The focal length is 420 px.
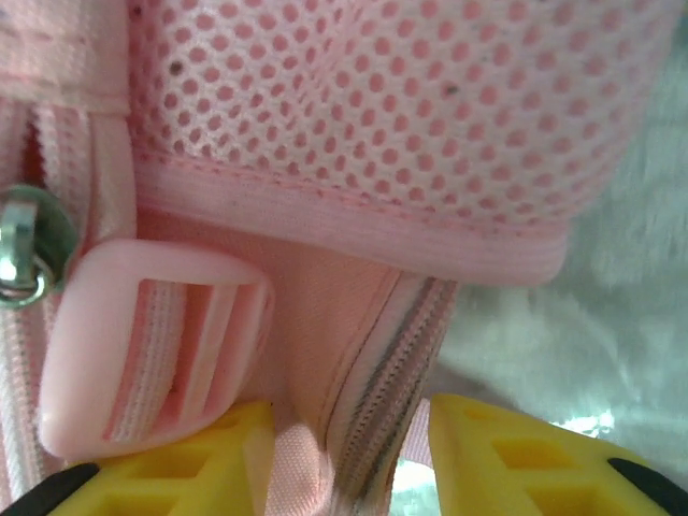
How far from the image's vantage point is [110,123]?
0.065 meters

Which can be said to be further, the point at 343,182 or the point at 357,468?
the point at 357,468

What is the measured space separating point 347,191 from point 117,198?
3.8cm

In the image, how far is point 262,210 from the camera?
7.4 centimetres

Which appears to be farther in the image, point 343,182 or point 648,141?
point 648,141

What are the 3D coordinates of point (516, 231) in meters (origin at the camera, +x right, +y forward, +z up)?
(0.029, 0.071, 0.005)

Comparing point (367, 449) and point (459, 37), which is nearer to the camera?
point (459, 37)

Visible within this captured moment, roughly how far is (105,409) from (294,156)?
5.0 centimetres

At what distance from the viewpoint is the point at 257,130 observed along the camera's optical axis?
0.071m

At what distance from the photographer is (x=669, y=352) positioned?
0.102 m

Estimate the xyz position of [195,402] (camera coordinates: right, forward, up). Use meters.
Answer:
(-0.027, 0.074, -0.026)

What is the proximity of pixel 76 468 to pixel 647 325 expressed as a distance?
0.123m

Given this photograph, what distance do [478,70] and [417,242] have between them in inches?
1.12

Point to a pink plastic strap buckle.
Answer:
(149, 344)

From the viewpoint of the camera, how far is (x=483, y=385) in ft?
0.398

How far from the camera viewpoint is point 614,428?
0.359ft

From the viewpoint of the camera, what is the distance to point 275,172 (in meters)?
0.073

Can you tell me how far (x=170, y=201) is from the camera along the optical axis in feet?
0.246
